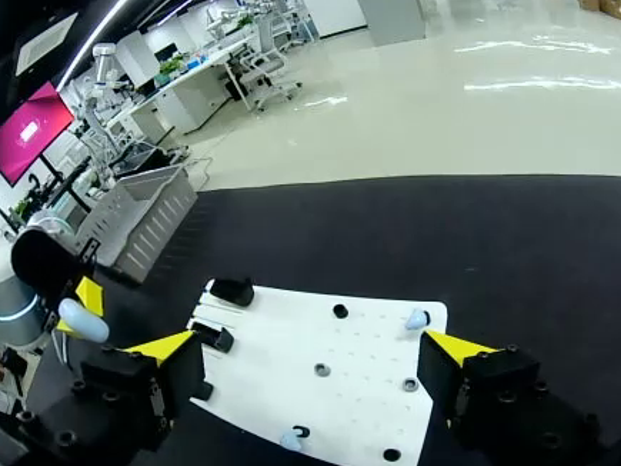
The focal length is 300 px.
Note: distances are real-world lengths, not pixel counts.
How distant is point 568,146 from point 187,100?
400.5cm

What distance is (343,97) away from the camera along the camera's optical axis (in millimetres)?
2510

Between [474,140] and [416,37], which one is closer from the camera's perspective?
[474,140]

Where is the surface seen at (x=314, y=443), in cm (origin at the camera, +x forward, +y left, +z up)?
(21.0, -0.2, -17.8)

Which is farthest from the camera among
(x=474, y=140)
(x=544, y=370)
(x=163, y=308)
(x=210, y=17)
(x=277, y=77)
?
(x=210, y=17)

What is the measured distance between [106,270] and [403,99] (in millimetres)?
2220

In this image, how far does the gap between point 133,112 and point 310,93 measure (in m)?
2.627

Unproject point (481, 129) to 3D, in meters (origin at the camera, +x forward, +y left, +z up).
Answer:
(1.494, -1.000, 0.608)

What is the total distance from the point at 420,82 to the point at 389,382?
100.11 inches

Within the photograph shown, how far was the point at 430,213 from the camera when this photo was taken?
32.6cm

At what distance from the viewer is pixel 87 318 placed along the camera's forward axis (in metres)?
0.198

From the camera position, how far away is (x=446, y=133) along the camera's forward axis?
1605 millimetres

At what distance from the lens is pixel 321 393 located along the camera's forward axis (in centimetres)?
24.0

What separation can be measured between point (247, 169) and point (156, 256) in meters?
1.868

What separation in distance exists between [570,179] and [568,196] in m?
0.033

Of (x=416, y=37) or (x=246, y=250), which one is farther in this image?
(x=416, y=37)

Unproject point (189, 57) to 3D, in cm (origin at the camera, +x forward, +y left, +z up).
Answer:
(404.8, 200.1, 284.3)

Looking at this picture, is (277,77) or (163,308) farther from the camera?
(277,77)

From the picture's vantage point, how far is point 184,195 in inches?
21.73

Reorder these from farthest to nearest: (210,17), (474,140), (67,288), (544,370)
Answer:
(210,17)
(474,140)
(67,288)
(544,370)

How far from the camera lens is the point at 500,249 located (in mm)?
260

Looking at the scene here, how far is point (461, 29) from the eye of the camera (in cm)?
281.7

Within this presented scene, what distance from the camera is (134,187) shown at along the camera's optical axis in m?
0.692
